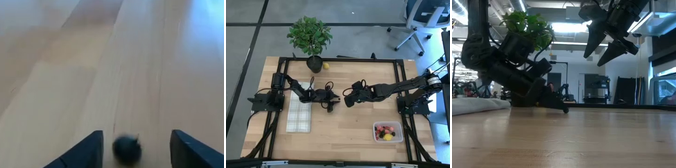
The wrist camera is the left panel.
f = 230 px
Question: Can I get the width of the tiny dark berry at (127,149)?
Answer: About 0.5 inches

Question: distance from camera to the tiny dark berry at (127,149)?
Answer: About 4.3 inches

